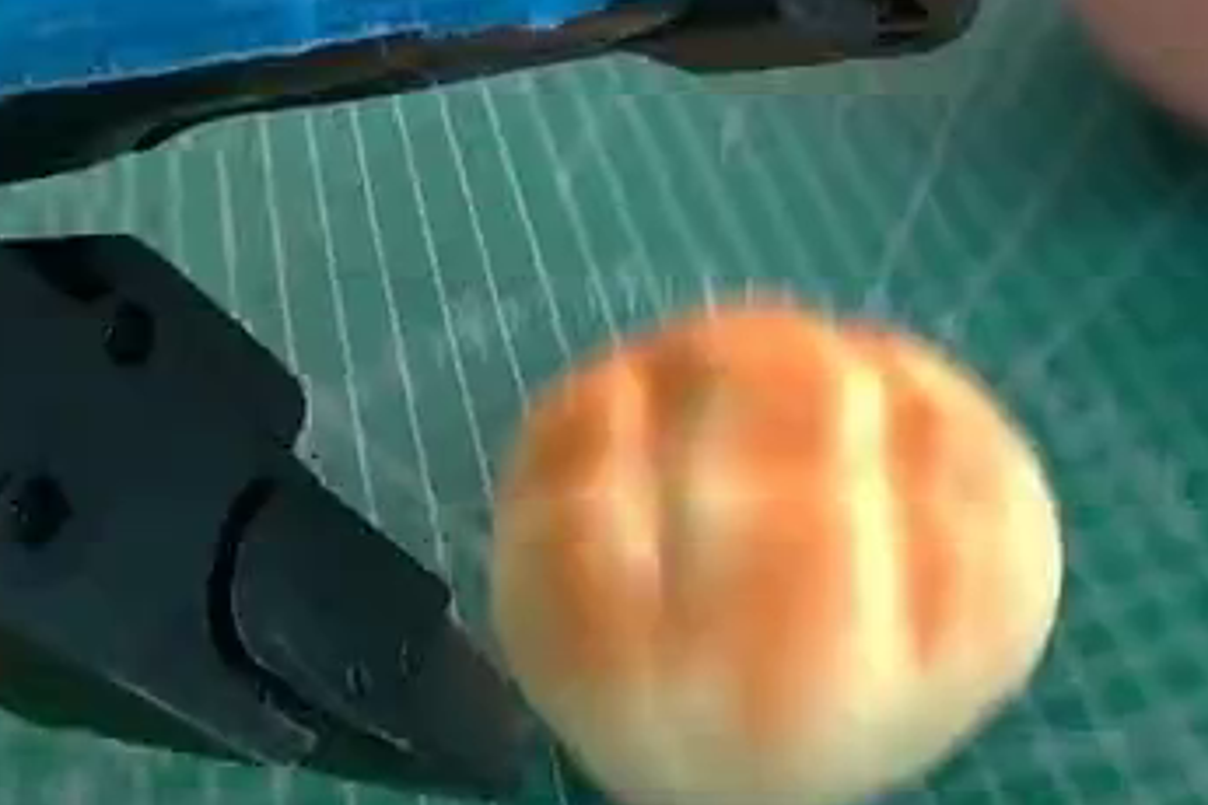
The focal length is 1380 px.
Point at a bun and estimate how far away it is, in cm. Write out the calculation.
Position in the image: (782, 547)
Endpoints: (652, 334), (891, 789)
Size in pixels = sqrt((891 - 652)**2 + (789 - 334)**2) = 514 px
Real size ~ 7.0 cm
Distance = focal length * real size / size in pixels = 1380 * 7.0 / 514 = 18.8 cm
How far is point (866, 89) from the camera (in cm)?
30.6
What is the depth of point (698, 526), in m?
0.18
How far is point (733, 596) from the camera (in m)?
0.17
